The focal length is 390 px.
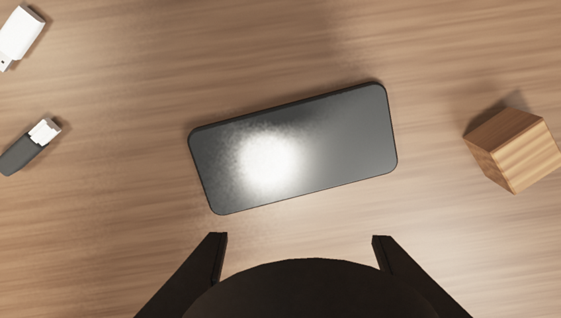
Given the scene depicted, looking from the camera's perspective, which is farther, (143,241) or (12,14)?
(143,241)

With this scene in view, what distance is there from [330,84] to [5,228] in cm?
26.2

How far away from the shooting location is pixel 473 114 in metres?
0.281

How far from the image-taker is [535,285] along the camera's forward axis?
33.3 centimetres

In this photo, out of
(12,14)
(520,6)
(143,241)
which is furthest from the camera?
(143,241)

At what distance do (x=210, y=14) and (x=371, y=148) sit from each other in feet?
0.465

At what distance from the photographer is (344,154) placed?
0.277 m

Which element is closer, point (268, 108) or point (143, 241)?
point (268, 108)

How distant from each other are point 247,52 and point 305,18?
4.4 centimetres

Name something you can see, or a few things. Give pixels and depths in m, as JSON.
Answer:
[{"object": "plug", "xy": [28, 147], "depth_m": 0.257}, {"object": "cube", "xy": [514, 149], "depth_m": 0.250}, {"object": "phone", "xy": [295, 148], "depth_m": 0.274}, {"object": "USB stick", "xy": [18, 35], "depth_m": 0.239}]

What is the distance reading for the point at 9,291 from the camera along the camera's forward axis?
0.308m

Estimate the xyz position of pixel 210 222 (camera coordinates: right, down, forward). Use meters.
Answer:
(-0.054, 0.048, 0.297)

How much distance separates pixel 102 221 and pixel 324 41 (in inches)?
8.23

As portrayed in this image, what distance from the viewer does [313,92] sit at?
27.0 cm

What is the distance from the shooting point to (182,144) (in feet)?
0.908

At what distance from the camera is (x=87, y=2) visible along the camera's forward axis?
244 millimetres

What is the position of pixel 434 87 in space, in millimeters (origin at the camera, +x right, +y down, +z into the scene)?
(108, -50, 273)

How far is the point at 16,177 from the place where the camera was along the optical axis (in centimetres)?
27.8
